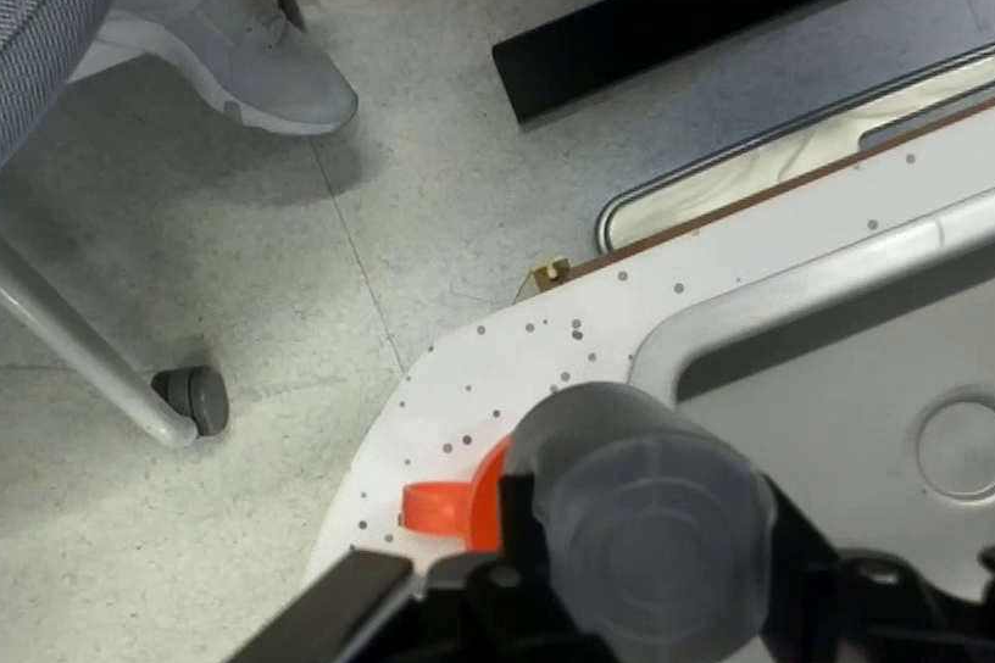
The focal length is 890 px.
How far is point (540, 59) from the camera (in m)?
0.803
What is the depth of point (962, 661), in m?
0.094
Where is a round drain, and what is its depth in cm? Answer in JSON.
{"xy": [965, 434], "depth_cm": 34.1}
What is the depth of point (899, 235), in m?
0.269
